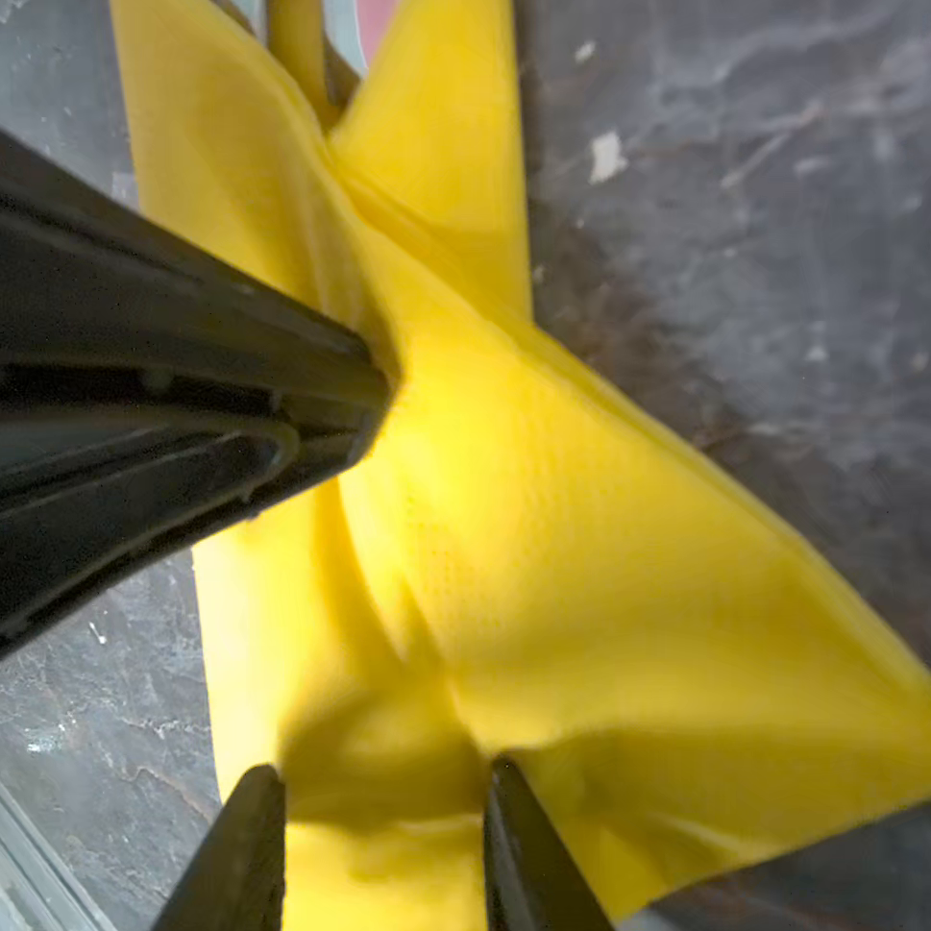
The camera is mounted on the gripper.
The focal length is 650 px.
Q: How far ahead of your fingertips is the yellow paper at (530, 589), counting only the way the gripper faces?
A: Roughly 0.5 centimetres.
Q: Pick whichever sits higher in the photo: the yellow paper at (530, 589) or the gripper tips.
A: The yellow paper at (530, 589).
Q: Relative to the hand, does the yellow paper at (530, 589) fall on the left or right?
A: Right!
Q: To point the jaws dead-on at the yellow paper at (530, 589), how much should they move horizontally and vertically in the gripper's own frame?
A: Right: 2.0 centimetres; up: 3.4 centimetres.
